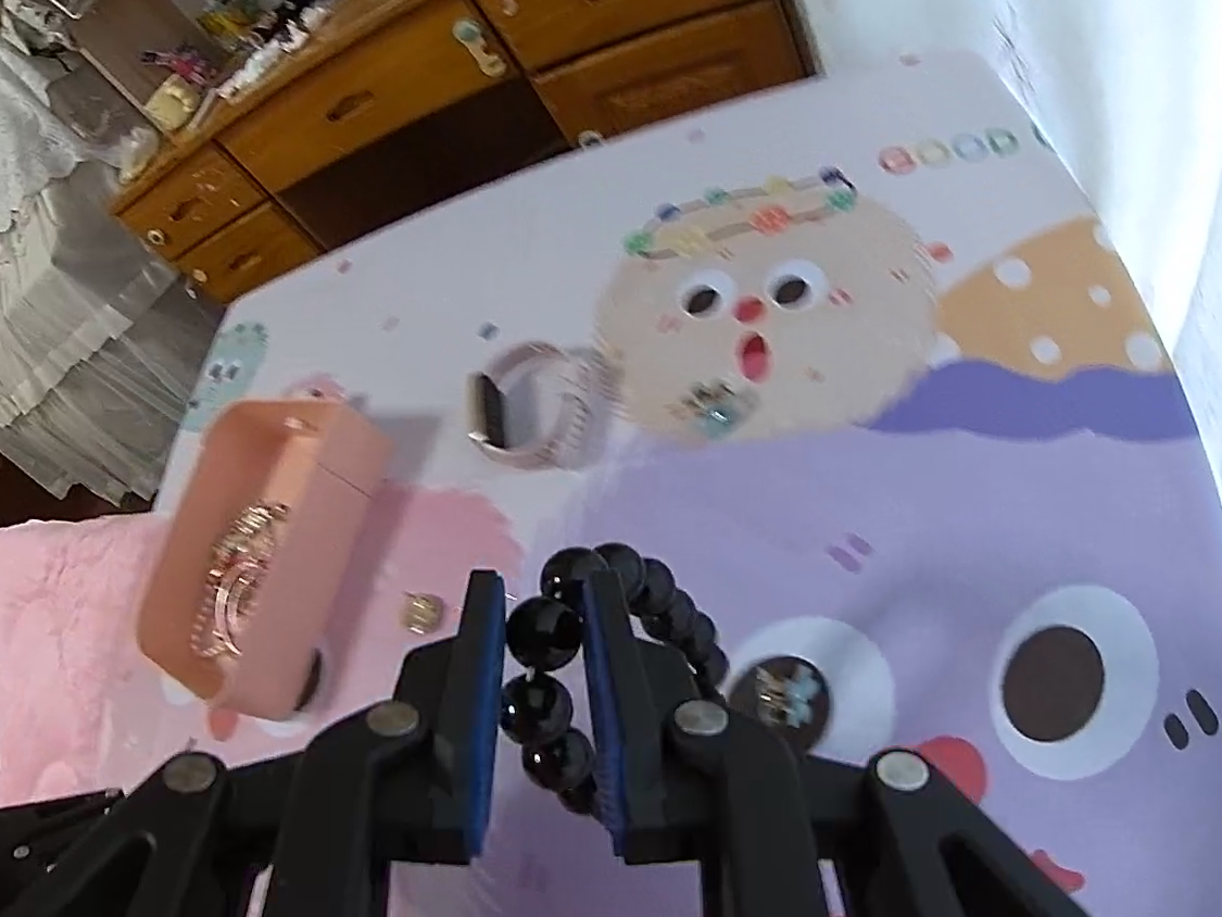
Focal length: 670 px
Suppose someone pokes the cartoon-print cloth at pixel [904, 435] so it slides right in the picture; does it go toward the centre or away from the centre of the frame? away from the centre
Pushing it toward the image centre, which direction does the cartoon-print cloth at pixel [904, 435] go: right or left? left
